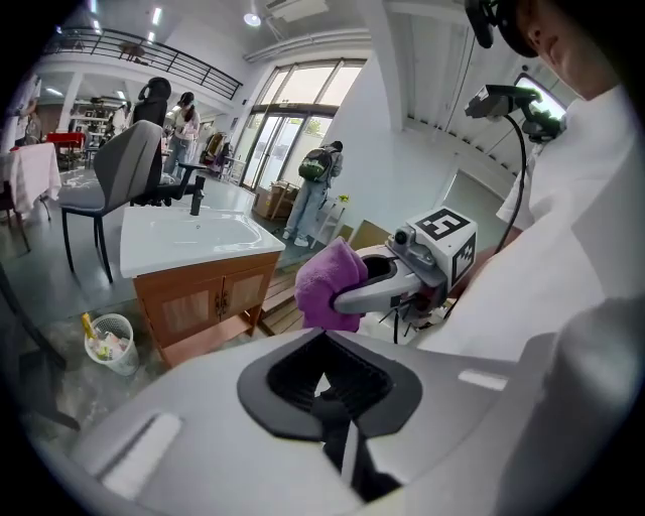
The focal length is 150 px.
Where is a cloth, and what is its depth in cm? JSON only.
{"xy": [327, 284], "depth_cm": 16.1}
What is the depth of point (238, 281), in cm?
60.3
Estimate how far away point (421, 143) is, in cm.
196.2
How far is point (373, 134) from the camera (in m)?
2.267
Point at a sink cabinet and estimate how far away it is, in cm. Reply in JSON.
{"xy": [206, 303], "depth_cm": 49.9}
